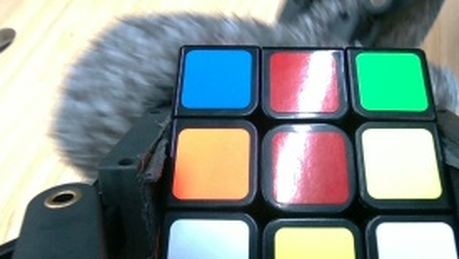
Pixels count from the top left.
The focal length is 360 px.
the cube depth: 8.1 centimetres
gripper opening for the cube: 2.0 centimetres
